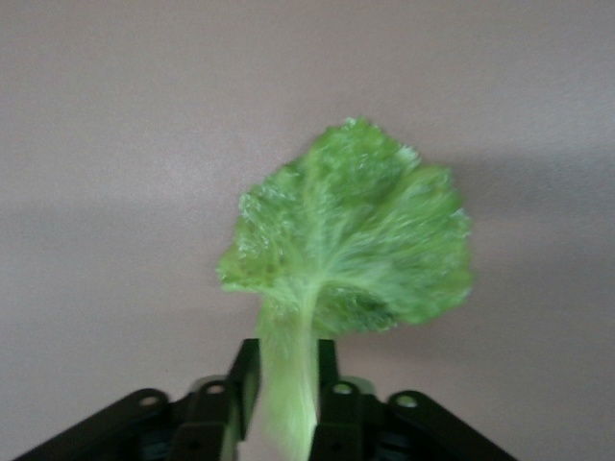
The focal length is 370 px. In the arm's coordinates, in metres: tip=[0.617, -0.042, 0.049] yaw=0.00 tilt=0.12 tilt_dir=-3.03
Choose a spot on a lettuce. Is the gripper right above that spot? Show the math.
Lettuce: at (351, 236)
Spot straight below the gripper: (290, 367)
Error right in the picture ≈ 0.028 m
Error up in the picture ≈ 0.059 m
Picture right, in the arm's axes = (cos(yaw), sin(yaw)) = (cos(0.00), sin(0.00)) = (1.000, 0.000)
Picture up, in the arm's axes = (-sin(yaw), cos(yaw)) = (0.000, 1.000)
Move = error right × picture right + error up × picture up = 0.028 × (1.000, 0.000) + 0.059 × (0.000, 1.000) = (0.028, 0.059) m
Target = tip + move = (0.617, -0.042) + (0.028, 0.059) = (0.645, 0.017) m
Length of the move = √(0.028² + 0.059²) = 0.065 m
Lined up (within 0.02 m)? 0.065 ≥ 0.02, so no
